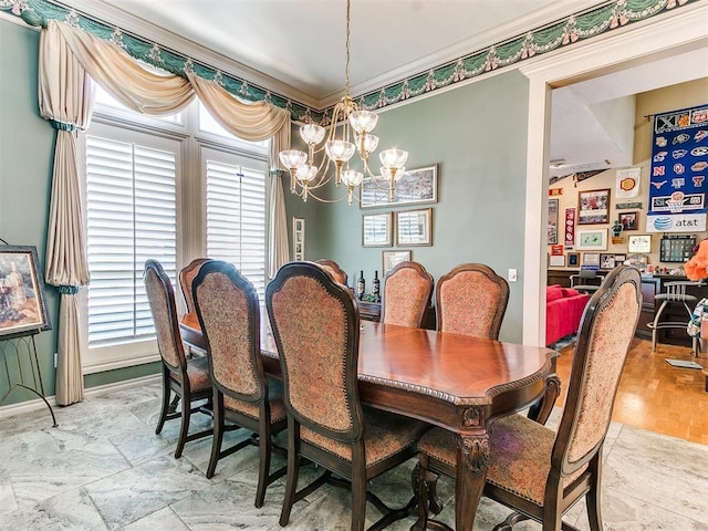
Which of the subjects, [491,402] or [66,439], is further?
[66,439]

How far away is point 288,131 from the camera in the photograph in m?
4.39

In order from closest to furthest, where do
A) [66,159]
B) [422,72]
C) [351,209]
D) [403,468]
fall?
1. [403,468]
2. [66,159]
3. [422,72]
4. [351,209]

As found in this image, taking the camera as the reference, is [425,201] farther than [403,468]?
Yes

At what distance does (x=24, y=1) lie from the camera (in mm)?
2701

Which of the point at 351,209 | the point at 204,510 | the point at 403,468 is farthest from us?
the point at 351,209

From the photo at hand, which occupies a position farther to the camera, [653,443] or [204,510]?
[653,443]

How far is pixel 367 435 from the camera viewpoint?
5.07 feet

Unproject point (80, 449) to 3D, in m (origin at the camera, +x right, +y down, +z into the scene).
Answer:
(-1.72, 1.16, 2.27)

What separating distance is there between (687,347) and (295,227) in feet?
19.1

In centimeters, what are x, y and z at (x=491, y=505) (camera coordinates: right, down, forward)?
(68, 119, 179)

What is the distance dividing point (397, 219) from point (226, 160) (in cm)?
203

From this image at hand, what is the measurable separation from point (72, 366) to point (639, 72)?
224 inches

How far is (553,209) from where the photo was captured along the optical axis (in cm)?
812

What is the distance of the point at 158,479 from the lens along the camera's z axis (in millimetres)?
1974

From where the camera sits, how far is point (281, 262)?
14.4 ft

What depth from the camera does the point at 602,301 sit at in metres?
1.10

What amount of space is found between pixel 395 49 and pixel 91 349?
3979 mm

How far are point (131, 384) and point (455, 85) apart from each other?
428 centimetres

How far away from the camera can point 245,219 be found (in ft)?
13.7

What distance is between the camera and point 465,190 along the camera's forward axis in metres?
3.60

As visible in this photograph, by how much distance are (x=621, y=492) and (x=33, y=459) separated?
332 centimetres

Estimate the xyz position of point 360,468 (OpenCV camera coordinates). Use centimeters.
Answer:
(2, 79, 141)
